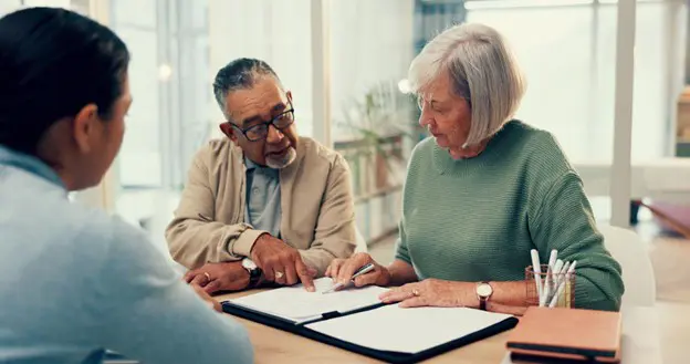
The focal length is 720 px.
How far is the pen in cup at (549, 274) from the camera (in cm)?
136.0
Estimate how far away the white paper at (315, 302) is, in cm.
152.7
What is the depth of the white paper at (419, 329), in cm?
131.6
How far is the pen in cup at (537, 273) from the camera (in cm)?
137.3
